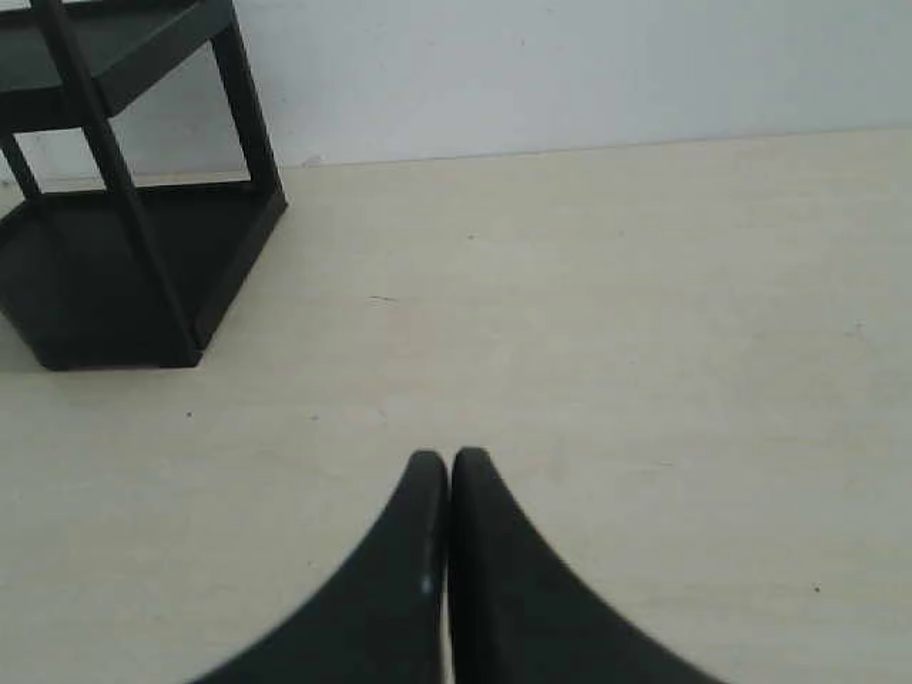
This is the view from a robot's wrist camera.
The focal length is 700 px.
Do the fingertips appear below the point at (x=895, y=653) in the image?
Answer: No.
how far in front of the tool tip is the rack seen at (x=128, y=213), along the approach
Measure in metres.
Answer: Around 0.291 m.
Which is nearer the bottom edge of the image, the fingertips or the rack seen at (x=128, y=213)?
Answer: The fingertips.
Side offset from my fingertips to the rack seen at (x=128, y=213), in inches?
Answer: Left by 7.0 in.
